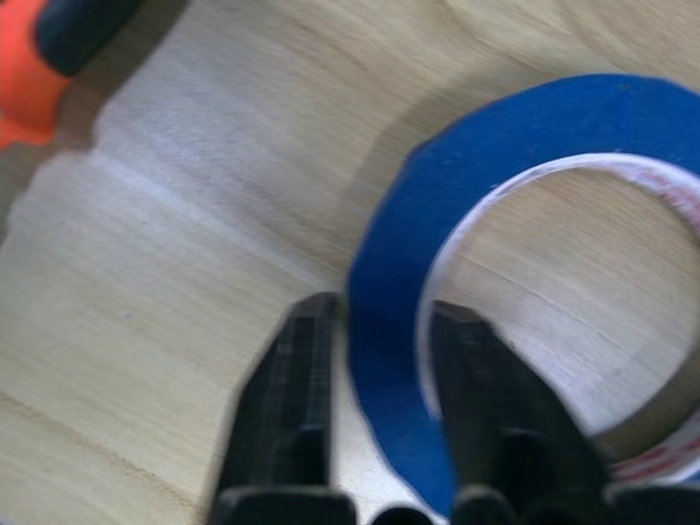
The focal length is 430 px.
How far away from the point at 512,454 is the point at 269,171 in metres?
0.080

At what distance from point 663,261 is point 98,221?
0.489 feet

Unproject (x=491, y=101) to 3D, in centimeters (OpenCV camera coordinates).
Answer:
(3.4, -3.8, 10.0)

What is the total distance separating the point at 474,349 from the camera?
7.8 centimetres

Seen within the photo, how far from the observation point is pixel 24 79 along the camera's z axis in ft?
0.283

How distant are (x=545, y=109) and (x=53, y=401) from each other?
0.473 feet

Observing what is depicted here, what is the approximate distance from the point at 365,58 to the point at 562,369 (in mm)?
94

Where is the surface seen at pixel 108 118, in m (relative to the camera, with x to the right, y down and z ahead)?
(-0.058, -0.035, 0.104)

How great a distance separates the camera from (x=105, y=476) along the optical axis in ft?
0.374

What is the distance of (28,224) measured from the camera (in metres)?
0.107

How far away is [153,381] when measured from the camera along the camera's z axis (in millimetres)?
114

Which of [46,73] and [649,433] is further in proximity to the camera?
[649,433]

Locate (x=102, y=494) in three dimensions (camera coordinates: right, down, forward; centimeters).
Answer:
(-6.6, 6.3, 11.4)

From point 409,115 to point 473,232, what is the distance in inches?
1.36

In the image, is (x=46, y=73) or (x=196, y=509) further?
(x=196, y=509)

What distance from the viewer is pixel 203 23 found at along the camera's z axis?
10.3 centimetres

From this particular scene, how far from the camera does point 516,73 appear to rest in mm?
99

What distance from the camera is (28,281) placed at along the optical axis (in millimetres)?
109

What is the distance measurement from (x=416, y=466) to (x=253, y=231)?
6.8 centimetres

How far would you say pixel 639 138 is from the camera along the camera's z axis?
101mm
